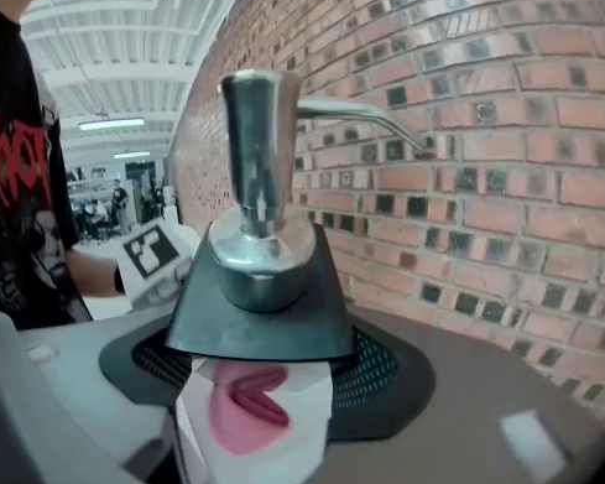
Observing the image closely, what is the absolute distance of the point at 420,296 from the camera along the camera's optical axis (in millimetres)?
432

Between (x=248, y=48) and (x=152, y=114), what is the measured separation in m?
4.03

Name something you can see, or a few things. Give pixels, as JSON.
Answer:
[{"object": "silver pump", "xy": [254, 149]}, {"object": "cloth", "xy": [241, 405]}]

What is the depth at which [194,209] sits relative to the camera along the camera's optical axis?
222.0cm

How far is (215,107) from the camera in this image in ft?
3.54

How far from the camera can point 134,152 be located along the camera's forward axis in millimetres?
3523

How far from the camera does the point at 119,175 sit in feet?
11.39

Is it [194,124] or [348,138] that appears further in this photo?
[194,124]

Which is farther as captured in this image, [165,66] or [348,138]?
[165,66]

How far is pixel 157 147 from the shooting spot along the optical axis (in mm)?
3844

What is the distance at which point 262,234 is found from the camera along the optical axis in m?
0.07

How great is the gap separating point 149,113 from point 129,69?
6.370ft

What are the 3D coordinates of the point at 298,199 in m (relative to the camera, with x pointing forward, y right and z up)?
(0.671, -0.011, 0.153)

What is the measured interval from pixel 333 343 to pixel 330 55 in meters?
0.66

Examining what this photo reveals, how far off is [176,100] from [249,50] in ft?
11.32

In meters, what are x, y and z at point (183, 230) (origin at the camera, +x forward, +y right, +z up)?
(2.359, -1.707, 0.122)

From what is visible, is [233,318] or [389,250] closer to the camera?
[233,318]

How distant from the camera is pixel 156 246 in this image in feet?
0.58
